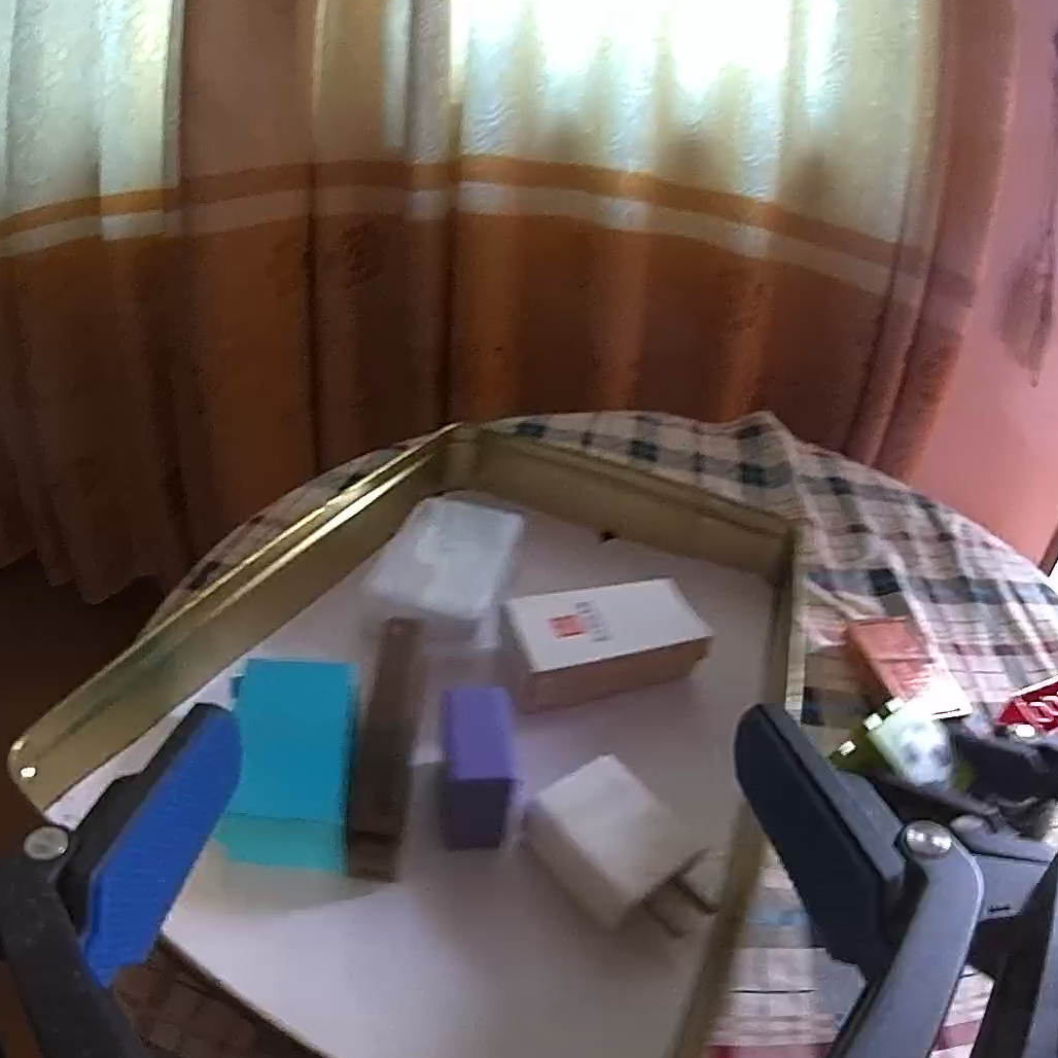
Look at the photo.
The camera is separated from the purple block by 0.18 m.
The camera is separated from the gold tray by 0.27 m.
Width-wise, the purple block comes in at 0.02 m.
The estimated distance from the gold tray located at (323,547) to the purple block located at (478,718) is 0.12 m.
